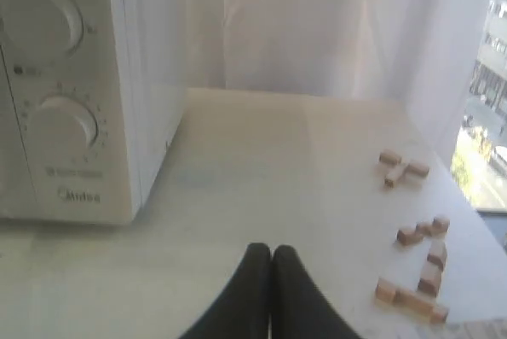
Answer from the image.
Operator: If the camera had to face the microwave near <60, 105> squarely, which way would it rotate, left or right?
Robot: Left
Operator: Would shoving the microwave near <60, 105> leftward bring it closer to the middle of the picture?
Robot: No
